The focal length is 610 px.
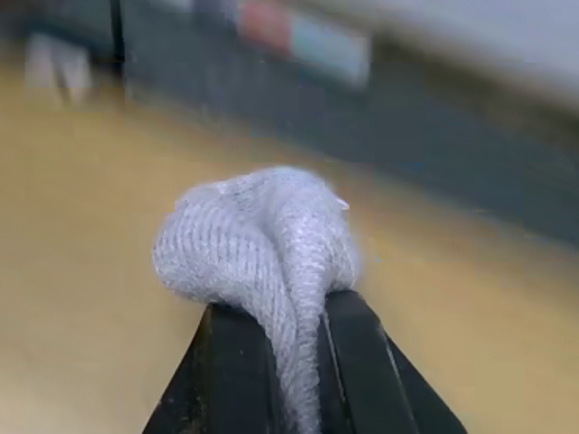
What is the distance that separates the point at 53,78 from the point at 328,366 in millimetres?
153

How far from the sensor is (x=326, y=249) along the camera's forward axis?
88 mm

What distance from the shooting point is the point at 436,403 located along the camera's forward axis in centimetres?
7.3

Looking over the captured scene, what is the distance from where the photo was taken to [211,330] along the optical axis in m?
0.078

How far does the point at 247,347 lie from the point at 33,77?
0.150 metres

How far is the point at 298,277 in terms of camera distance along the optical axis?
8.5 centimetres

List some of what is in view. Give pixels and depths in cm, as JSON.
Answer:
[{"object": "grey sock", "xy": [264, 239], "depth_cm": 9.1}]

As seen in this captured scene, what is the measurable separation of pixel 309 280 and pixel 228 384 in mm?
21

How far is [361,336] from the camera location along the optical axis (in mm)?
78

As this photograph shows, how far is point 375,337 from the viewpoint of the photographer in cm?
7.8

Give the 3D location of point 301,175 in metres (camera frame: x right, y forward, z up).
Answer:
(0.002, 0.105, 0.007)

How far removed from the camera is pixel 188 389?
7.2cm

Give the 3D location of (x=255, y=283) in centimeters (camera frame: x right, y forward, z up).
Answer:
(-0.5, 8.2, -0.9)

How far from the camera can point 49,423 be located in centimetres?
13.3
